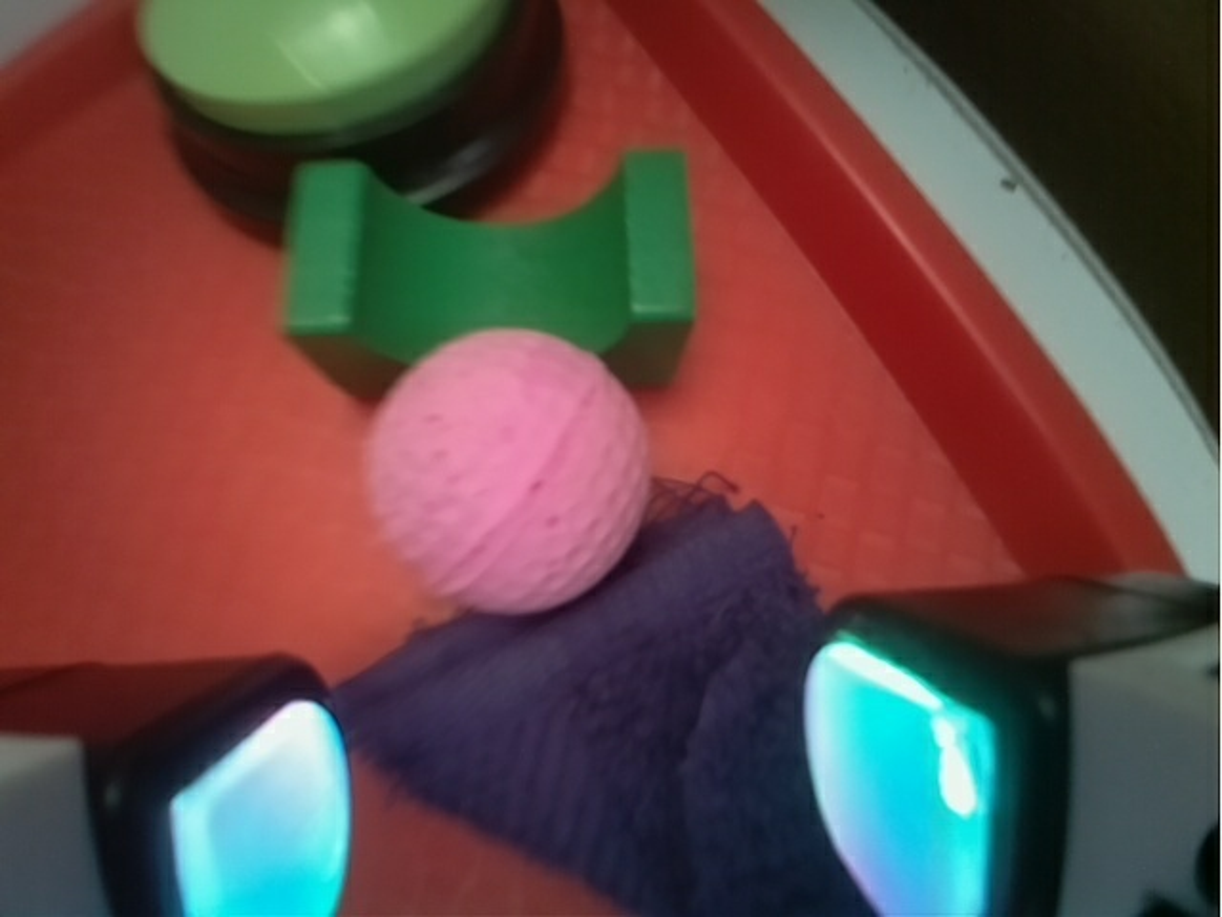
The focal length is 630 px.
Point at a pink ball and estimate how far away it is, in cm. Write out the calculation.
Location: (506, 470)
Edge pixels: (419, 361), (601, 580)
Size in pixels = √((601 − 419)² + (580 − 361)²) = 285 px
True size ≈ 4.1 cm
Distance = focal length × true size / size in pixels = 630 × 4.1 / 285 = 9.1 cm
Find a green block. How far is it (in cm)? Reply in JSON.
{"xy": [503, 266], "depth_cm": 11.3}
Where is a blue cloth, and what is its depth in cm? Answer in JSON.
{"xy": [613, 726], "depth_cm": 9.0}
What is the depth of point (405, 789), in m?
0.098
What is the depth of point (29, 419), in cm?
12.5
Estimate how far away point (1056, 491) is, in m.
0.101
